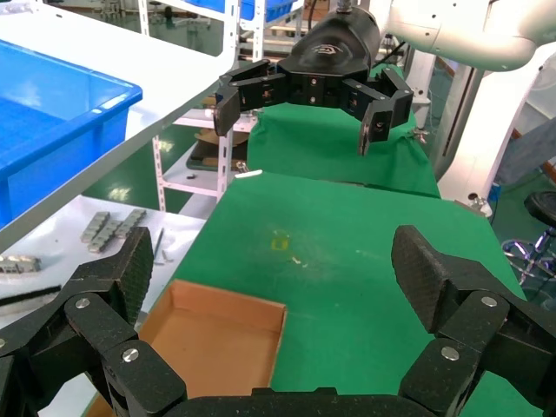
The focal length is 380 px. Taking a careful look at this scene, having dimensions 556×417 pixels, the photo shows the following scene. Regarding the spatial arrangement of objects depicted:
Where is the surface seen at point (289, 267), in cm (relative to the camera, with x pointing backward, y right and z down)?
(-69.7, 2.0, 10.8)

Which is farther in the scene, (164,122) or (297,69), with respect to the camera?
(164,122)

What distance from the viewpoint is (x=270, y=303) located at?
21.48 inches

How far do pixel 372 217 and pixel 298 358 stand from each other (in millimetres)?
421

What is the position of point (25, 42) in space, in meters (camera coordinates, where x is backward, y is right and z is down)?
(-0.624, -0.442, -0.292)

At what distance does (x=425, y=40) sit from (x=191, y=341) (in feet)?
1.77

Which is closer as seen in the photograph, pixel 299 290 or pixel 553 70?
pixel 299 290

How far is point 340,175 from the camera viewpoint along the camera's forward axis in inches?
57.17

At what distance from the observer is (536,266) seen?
209.0cm

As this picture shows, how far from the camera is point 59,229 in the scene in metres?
0.88

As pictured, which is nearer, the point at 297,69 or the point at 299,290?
the point at 297,69

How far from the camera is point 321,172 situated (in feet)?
4.77

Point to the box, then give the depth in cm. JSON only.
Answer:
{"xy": [215, 339], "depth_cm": 54.6}

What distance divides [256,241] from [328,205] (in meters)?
0.23

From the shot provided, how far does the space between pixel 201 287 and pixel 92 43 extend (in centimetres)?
51.1

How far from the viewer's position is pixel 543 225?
8.181 feet

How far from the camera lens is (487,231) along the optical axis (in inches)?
33.93

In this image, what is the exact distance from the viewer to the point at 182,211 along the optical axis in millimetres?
2027
